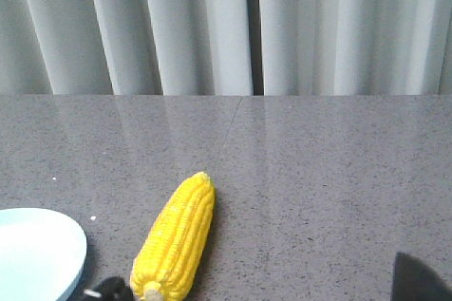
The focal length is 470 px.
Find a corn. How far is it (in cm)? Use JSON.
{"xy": [165, 265], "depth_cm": 36.4}
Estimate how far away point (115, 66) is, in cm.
77.1
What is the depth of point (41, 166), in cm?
60.0
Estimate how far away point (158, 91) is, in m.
0.823
